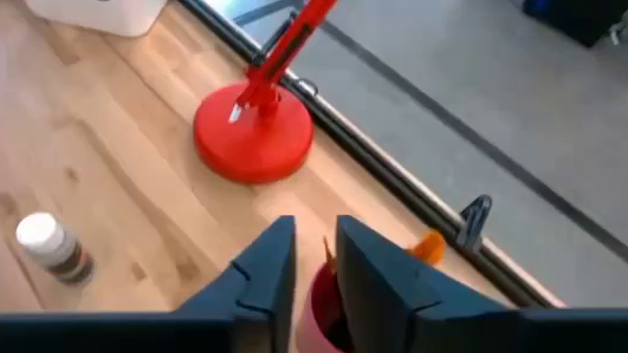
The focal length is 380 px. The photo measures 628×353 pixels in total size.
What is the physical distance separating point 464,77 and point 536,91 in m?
0.367

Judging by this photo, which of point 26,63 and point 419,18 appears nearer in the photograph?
point 26,63

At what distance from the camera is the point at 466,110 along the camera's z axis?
181.9 centimetres

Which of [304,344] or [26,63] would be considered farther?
[26,63]

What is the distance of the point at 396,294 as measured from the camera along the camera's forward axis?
0.231 ft

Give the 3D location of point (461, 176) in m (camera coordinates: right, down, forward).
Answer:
(0.596, -0.001, 1.605)

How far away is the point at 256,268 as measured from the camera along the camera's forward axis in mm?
73

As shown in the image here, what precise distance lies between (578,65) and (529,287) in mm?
2224

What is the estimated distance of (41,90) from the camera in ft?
1.527

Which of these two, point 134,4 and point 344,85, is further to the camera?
point 344,85

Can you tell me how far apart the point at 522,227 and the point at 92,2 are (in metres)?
1.553

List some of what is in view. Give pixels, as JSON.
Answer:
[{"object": "pink cup", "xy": [324, 313]}]

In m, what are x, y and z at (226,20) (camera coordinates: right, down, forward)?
(-0.134, -0.238, 0.573)

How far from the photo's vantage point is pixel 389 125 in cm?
169.0

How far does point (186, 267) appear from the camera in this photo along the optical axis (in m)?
0.380

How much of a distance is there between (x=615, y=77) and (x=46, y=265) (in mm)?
2652

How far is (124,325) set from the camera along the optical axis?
3.4cm

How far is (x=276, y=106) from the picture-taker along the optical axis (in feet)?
1.514
